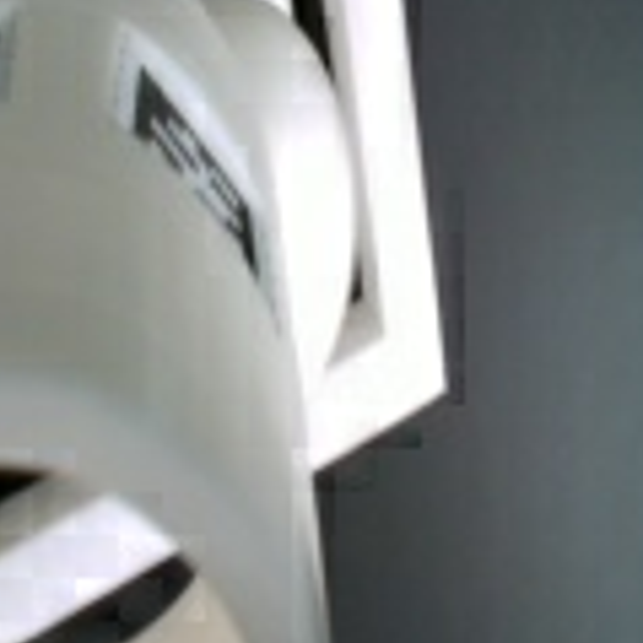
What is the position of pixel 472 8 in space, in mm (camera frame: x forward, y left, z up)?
(331, -58, 68)

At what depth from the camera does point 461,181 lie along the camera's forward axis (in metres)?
0.342

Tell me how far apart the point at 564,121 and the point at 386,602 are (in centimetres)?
13.2

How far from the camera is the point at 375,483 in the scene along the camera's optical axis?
35.4cm

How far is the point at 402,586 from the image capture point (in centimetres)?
36.4

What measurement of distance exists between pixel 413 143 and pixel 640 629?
185 mm

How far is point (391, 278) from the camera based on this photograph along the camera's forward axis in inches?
12.21

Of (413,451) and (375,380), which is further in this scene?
(413,451)

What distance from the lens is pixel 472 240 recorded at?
0.347 meters

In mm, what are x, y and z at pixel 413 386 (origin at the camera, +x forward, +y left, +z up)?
(322, -34, -14)

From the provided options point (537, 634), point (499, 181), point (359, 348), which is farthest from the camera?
point (537, 634)

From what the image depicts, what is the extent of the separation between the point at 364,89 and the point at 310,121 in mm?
120

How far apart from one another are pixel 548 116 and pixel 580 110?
0.045ft

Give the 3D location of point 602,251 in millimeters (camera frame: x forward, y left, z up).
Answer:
(362, -115, 16)

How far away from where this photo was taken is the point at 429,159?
1.106ft

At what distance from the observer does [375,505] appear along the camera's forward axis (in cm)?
35.5

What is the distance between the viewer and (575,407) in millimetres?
371

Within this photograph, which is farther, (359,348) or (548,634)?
(548,634)

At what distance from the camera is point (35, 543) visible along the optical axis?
0.953ft

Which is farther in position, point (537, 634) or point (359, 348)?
point (537, 634)

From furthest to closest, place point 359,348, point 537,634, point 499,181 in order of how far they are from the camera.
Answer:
point 537,634 > point 499,181 > point 359,348

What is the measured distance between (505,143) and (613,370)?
7.7cm

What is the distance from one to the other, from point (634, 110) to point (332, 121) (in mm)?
213
